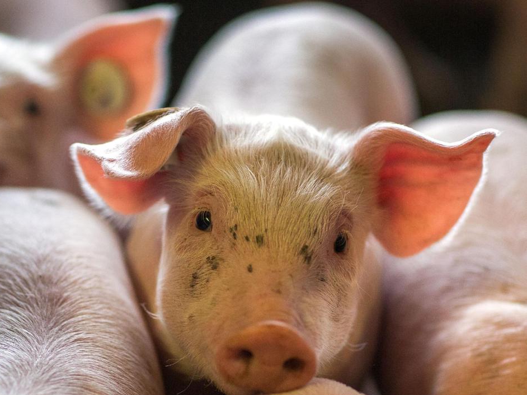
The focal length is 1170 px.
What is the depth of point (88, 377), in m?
0.51
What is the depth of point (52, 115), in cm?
74.3
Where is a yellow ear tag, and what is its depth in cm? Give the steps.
Position in the image: (147, 118)
Edge pixels: (125, 127), (179, 108)
Size in pixels = sqrt((179 - 125)^2 + (127 - 108)^2) = 57 px
Actual size ≈ 2.7 cm
Depth = focal length * actual size / size in pixels = 1170 * 2.7 / 57 = 55.4 cm
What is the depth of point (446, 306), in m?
0.59
